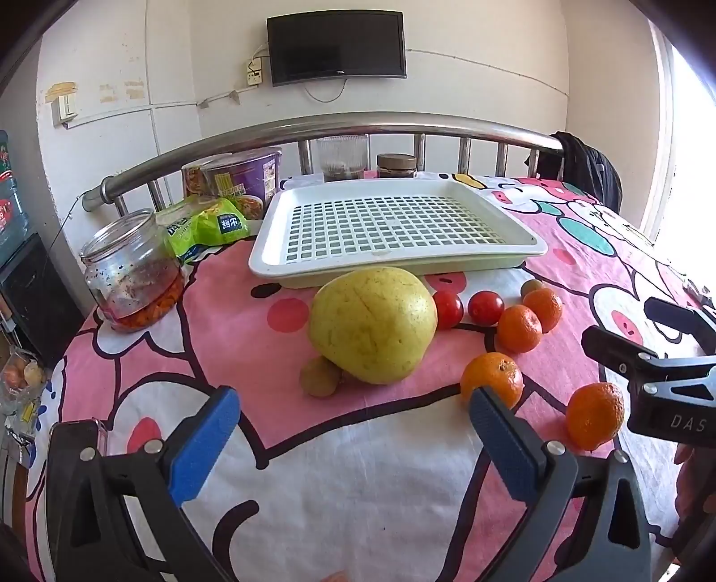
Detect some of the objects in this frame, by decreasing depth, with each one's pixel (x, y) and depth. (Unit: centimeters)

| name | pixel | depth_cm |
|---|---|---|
| glass jar | [389, 165] | 42.1 |
| clear plastic cup | [341, 157] | 39.2 |
| purple instant noodle bucket | [249, 178] | 33.9 |
| white plastic basket tray | [312, 236] | 31.6 |
| green snack bag | [220, 223] | 30.7 |
| brown kiwi | [530, 285] | 21.9 |
| red cherry tomato | [449, 307] | 20.0 |
| red cherry tomato | [485, 308] | 19.8 |
| glass jar | [133, 274] | 19.6 |

